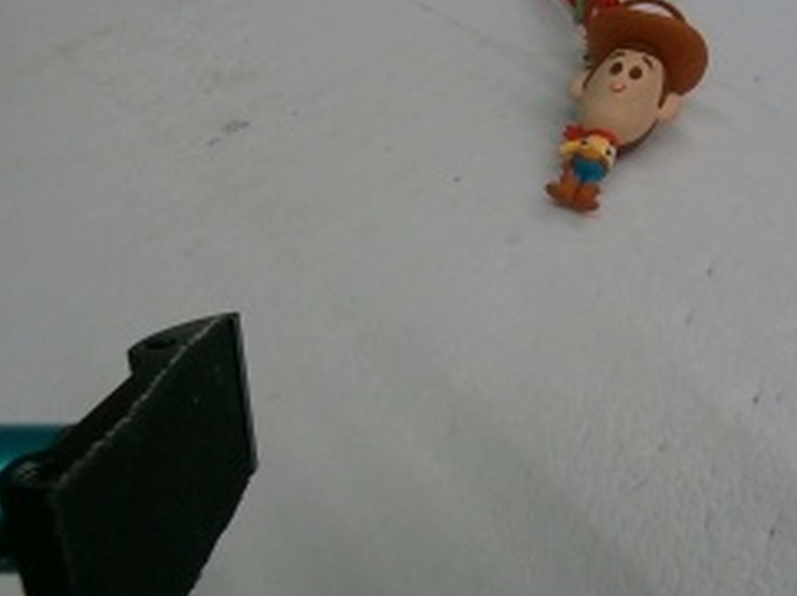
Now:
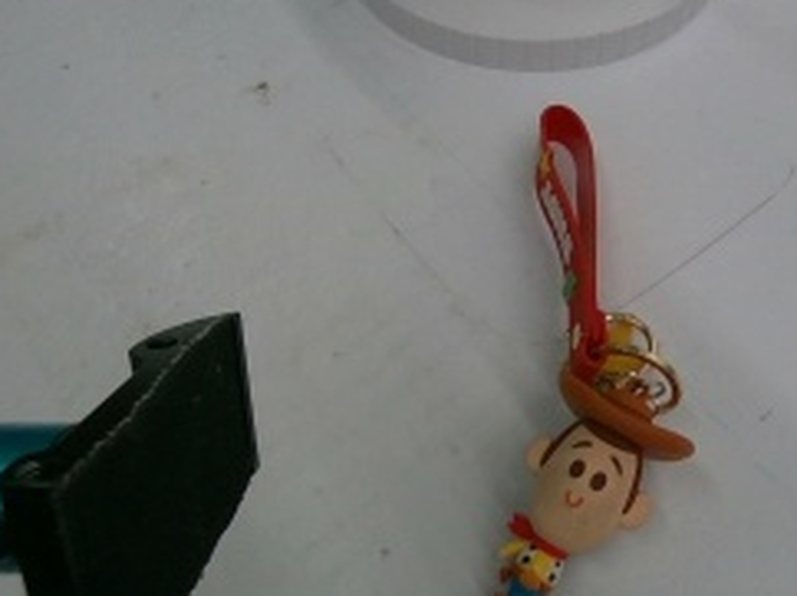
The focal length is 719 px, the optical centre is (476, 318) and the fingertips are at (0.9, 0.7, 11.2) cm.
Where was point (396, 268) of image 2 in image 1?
[429, 26]
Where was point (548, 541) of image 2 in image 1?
[600, 128]
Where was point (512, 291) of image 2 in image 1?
[531, 30]
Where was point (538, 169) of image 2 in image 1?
out of view
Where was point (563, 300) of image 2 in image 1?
[576, 23]
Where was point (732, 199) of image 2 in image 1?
out of view
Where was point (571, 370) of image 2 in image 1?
[595, 17]
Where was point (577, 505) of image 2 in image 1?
[621, 90]
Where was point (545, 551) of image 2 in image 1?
[598, 135]
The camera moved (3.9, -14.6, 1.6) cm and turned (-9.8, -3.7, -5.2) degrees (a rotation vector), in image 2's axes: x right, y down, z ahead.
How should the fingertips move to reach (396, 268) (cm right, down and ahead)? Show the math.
Match in image 1: (429, 26)
Lens distortion: small
Corrected for the turn = (429, 26) rotated by (9.8, 3.7, 5.2) degrees = (508, -130)
Shift in y = -130 − 268 = -398 px
Pixels from centre = -130 − 318 = -448 px
Depth = (focal length × move down − pixels from centre × move ahead) ÷ shift = (719 × (-14.6) − (-448) × 1.6) ÷ (-398) = (-10497.4 − (-716.8)) ÷ (-398) = -9780.6 ÷ (-398) = 24.6 cm
Right of the camera = (x − centre x) × depth ÷ focal length = (396 − 476) × 24.6 ÷ 719 = -2.7 cm
Down from the camera = (y − centre y) × depth ÷ focal length = (268 − 318) × 24.6 ÷ 719 = -1.7 cm
Offset = (right, down, depth) − fingertips = (-2.7, -1.7, 24.6) − (0.9, 0.7, 11.2) = (-3.6, -2.4, 13.4) cm
Between the fingers? no
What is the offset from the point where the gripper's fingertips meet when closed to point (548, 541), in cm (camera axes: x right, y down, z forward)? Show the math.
Match in image 1: (600, 128)
Lens distortion: small
Corrected for the turn = (600, 128) rotated by (9.8, 3.7, 5.2) degrees = (682, 1)
Shift in y = 1 − 541 = -540 px
Pixels from centre = 1 − 318 = -317 px
Depth = (focal length × move down − pixels from centre × move ahead) ÷ shift = (719 × (-14.6) − (-317) × 1.6) ÷ (-540) = (-10497.4 − (-507.2)) ÷ (-540) = -9990.2 ÷ (-540) = 18.5 cm
Right of the camera = (x − centre x) × depth ÷ focal length = (548 − 476) × 18.5 ÷ 719 = 1.9 cm
Down from the camera = (y − centre y) × depth ÷ focal length = (541 − 318) × 18.5 ÷ 719 = 5.7 cm
Offset = (right, down, depth) − fingertips = (1.9, 5.7, 18.5) − (0.9, 0.7, 11.2) = (1.0, 5.0, 7.3) cm
Between the fingers? no
